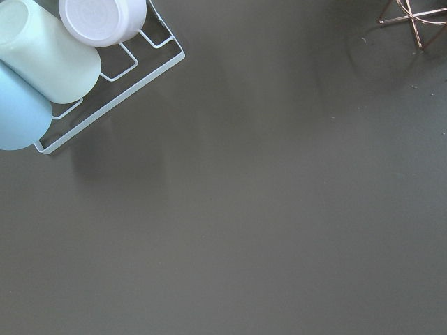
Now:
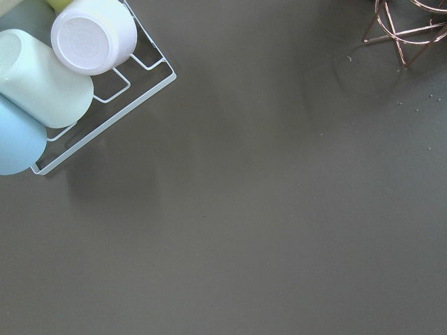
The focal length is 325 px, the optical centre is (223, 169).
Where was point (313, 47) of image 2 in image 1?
[326, 27]
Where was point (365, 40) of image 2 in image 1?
[381, 21]
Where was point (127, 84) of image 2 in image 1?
[134, 62]
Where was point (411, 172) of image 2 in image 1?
[425, 157]
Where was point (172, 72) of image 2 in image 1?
[181, 51]
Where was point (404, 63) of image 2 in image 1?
[420, 45]
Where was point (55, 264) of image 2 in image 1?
[59, 244]
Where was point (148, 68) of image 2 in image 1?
[156, 46]
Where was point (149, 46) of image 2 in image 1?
[158, 24]
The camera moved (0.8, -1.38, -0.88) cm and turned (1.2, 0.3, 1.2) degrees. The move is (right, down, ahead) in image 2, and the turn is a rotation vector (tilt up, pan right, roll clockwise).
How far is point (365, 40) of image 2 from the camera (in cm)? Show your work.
Same point in image 1: (381, 21)
Lens distortion: small
Corrected for the turn = (381, 21) rotated by (-1.2, -0.3, -1.2) degrees = (374, 26)
Shift in y = 26 - 40 = -14 px
Pixels from centre = 26 - 169 = -143 px
Depth = (focal length * move down - pixels from centre * move ahead) / shift = (325 * (-1.38) - (-143) * (-0.88)) / (-14) = (-448.5 - 125.84) / (-14) = -574.34 / (-14) = 41.0 cm
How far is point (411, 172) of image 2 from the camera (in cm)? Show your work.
Same point in image 1: (425, 157)
Lens distortion: small
Corrected for the turn = (425, 157) rotated by (-1.2, -0.3, -1.2) degrees = (422, 160)
Shift in y = 160 - 172 = -12 px
Pixels from centre = 160 - 169 = -9 px
Depth = (focal length * move down - pixels from centre * move ahead) / shift = (325 * (-1.38) - (-9) * (-0.88)) / (-12) = (-448.5 - 7.92) / (-12) = -456.42 / (-12) = 38.0 cm
